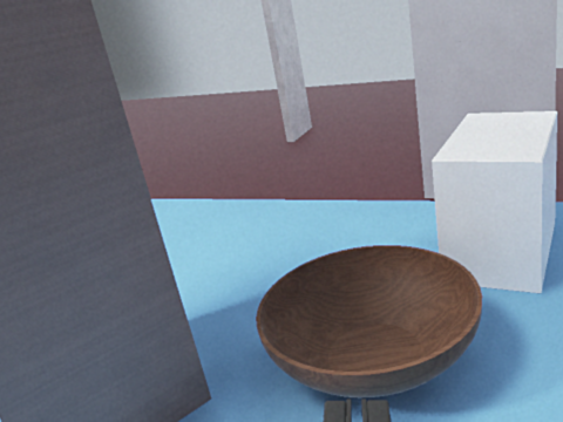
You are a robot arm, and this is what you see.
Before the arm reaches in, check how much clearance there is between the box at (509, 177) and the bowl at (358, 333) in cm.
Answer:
Around 2.1 centimeters
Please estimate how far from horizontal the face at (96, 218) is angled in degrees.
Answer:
Around 90 degrees
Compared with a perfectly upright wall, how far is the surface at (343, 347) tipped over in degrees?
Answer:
Around 90 degrees
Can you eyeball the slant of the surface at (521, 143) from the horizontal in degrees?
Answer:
Around 0 degrees
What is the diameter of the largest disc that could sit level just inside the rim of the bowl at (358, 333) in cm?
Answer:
Around 10.8 centimeters
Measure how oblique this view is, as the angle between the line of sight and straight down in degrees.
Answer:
Around 67 degrees
